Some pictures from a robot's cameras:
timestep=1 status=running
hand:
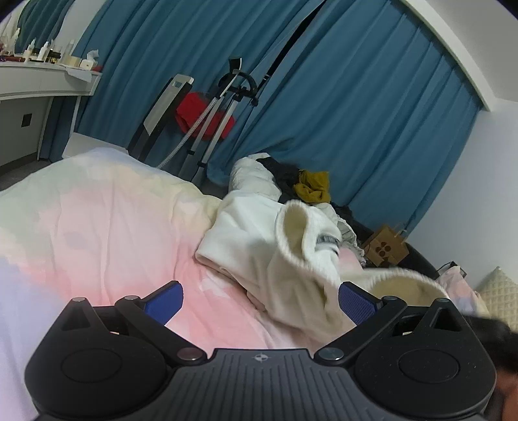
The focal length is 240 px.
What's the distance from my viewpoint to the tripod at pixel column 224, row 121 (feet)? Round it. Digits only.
4
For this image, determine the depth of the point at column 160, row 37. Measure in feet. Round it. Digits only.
4
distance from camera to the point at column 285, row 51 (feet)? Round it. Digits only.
4
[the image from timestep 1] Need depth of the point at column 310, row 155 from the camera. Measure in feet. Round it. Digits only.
5
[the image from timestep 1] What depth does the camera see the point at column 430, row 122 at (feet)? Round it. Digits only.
5
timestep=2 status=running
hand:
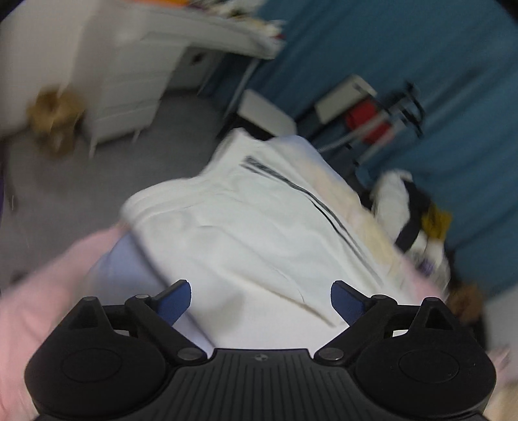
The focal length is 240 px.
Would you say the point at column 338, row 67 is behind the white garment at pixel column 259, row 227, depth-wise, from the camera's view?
yes
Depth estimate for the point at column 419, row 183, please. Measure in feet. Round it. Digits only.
5
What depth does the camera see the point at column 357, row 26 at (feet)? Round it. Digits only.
4
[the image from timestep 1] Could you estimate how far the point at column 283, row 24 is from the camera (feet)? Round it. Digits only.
4
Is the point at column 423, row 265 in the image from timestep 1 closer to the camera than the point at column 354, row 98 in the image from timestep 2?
no
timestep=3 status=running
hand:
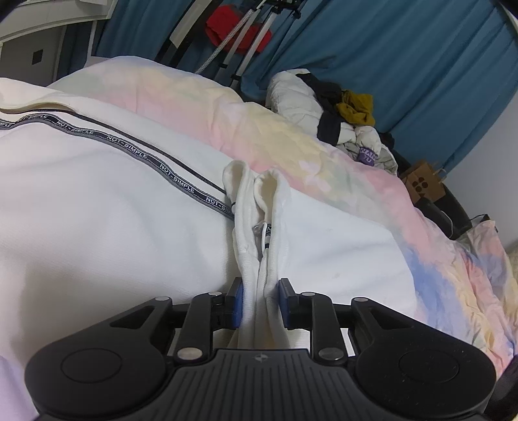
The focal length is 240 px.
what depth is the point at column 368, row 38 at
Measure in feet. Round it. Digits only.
4
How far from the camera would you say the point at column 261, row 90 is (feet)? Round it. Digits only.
4
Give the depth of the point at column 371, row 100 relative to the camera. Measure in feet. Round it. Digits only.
4
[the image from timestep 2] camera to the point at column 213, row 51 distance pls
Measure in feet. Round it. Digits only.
5
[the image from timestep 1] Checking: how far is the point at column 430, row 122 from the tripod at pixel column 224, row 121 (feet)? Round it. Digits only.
5
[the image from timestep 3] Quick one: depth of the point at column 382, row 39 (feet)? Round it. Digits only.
3
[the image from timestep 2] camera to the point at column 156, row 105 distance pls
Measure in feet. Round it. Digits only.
4
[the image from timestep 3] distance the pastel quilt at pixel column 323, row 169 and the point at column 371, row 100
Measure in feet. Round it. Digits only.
3
